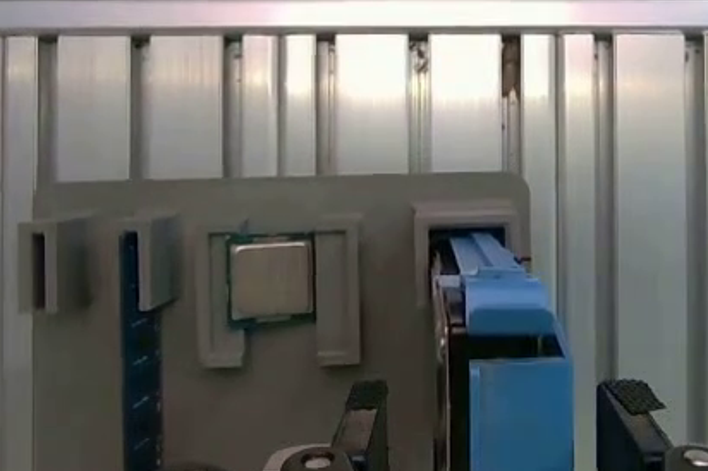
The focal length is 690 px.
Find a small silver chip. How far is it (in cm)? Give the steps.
Location: (270, 270)
Opposite edges: (231, 281), (311, 278)
Size in pixels = sqrt((311 - 231)^2 + (281 - 278)^2) = 80 px
Real size ≈ 3.2 cm
Distance from the camera = focal length * real size / size in pixels = 690 * 3.2 / 80 = 27.6 cm
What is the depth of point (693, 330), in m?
0.296
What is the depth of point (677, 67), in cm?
29.7
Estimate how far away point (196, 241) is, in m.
0.273
